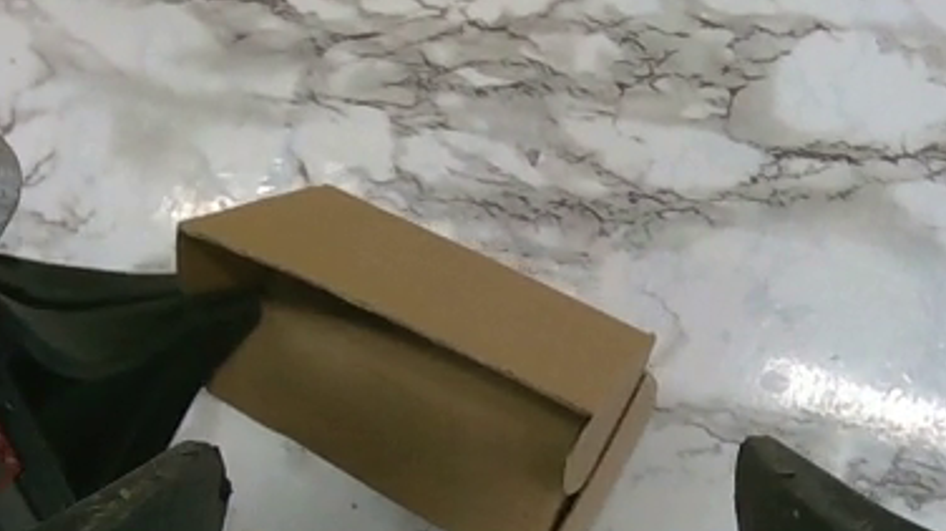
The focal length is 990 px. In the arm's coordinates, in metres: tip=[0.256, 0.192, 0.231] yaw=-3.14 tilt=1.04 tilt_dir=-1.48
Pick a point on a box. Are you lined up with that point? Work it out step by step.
Box: pixel (489, 401)
Spot straight below the gripper: (558, 474)
Error right in the picture: about -0.018 m
Error up in the picture: about 0.020 m
Picture right, in the arm's axes = (cos(yaw), sin(yaw)) = (cos(-3.14), sin(-3.14)) = (-1.000, -0.002)
Picture up, in the arm's axes = (-sin(yaw), cos(yaw)) = (0.002, -1.000)
Move = error right * picture right + error up * picture up = -0.018 * (-1.000, -0.002) + 0.020 * (0.002, -1.000) = (0.018, -0.020) m
New position = tip + move = (0.256, 0.192) + (0.018, -0.020) = (0.274, 0.172) m
Length of the move = sqrt(0.018^2 + (-0.020)^2) = 0.027 m
Lined up (within 0.02 m)? 0.027 >= 0.02, so no
